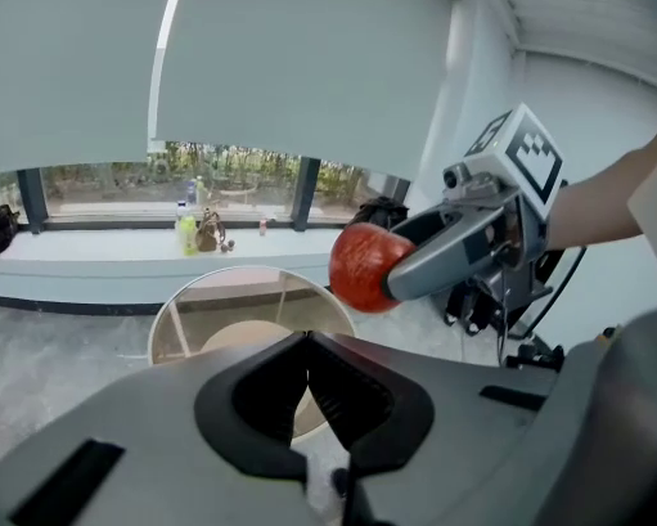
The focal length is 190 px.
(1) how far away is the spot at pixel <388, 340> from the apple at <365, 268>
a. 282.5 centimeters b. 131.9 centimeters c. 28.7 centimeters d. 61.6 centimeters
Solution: b. 131.9 centimeters
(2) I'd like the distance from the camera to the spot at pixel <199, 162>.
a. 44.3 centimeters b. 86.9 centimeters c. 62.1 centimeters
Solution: b. 86.9 centimeters
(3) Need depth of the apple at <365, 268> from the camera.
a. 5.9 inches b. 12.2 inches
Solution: a. 5.9 inches
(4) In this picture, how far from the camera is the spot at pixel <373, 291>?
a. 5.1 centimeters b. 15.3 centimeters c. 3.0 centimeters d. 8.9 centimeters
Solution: b. 15.3 centimeters
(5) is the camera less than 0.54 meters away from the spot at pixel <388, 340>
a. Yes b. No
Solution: b. No
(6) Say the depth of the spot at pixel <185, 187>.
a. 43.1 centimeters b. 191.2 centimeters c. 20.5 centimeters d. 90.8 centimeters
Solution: d. 90.8 centimeters
